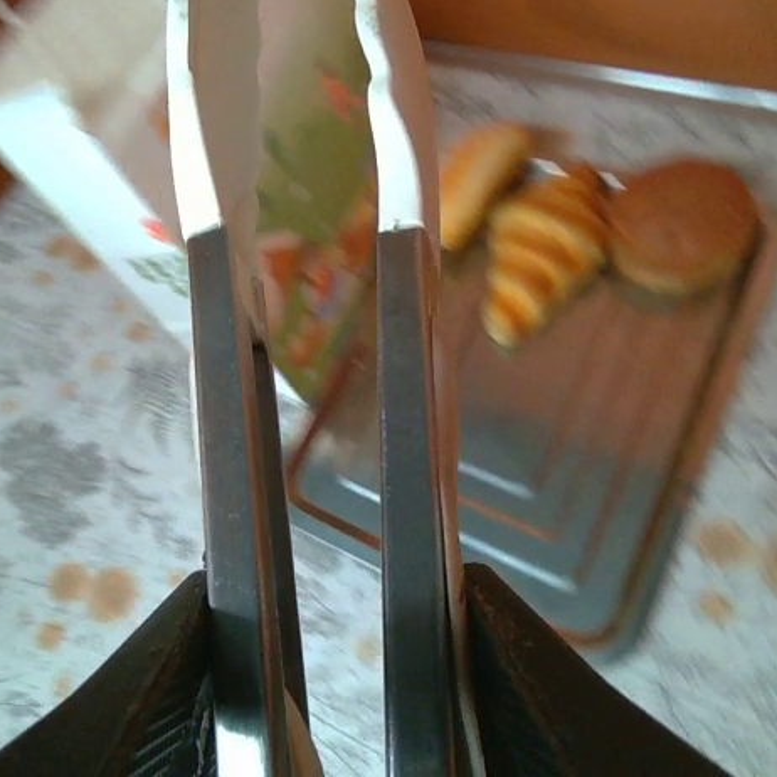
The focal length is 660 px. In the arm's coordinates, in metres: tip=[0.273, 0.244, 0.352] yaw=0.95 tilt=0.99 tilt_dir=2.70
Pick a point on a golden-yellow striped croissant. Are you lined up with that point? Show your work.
Golden-yellow striped croissant: at (539, 256)
Spot straight below the gripper: (339, 598)
Offset right in the image ≈ 0.069 m
Offset up in the image ≈ 0.269 m
Image right, in the arm's axes = (cos(yaw), sin(yaw)) = (cos(0.95), sin(0.95)) = (0.582, 0.813)
Image up, in the arm's axes = (-sin(yaw), cos(yaw)) = (-0.813, 0.582)
Move = offset right × image right + offset up × image up = 0.069 × (0.582, 0.813) + 0.269 × (-0.813, 0.582) = (-0.179, 0.213) m
New position = tip + move = (0.273, 0.244) + (-0.179, 0.213) = (0.094, 0.457) m
Distance to move = √((-0.179)² + 0.213²) = 0.278 m
Lined up (within 0.02 m)? 0.278 ≥ 0.02, so no
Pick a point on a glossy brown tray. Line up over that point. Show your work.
Glossy brown tray: at (577, 473)
Spot straight below the gripper: (339, 598)
Offset right in the image ≈ 0.072 m
Offset up in the image ≈ 0.130 m
Image right, in the arm's axes = (cos(yaw), sin(yaw)) = (cos(0.95), sin(0.95)) = (0.582, 0.813)
Image up, in the arm's axes = (-sin(yaw), cos(yaw)) = (-0.813, 0.582)
Move = offset right × image right + offset up × image up = 0.072 × (0.582, 0.813) + 0.130 × (-0.813, 0.582) = (-0.064, 0.134) m
New position = tip + move = (0.273, 0.244) + (-0.064, 0.134) = (0.209, 0.378) m
Distance to move = √((-0.064)² + 0.134²) = 0.148 m
Already lined up (within 0.02 m)? 0.148 ≥ 0.02, so no
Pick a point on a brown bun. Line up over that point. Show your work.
Brown bun: at (681, 224)
Spot straight below the gripper: (339, 598)
Offset right in the image ≈ 0.160 m
Offset up in the image ≈ 0.270 m
Image right, in the arm's axes = (cos(yaw), sin(yaw)) = (cos(0.95), sin(0.95)) = (0.582, 0.813)
Image up, in the arm's axes = (-sin(yaw), cos(yaw)) = (-0.813, 0.582)
Move = offset right × image right + offset up × image up = 0.160 × (0.582, 0.813) + 0.270 × (-0.813, 0.582) = (-0.126, 0.287) m
New position = tip + move = (0.273, 0.244) + (-0.126, 0.287) = (0.147, 0.531) m
Distance to move = √((-0.126)² + 0.287²) = 0.313 m
Already lined up (within 0.02 m)? 0.313 ≥ 0.02, so no
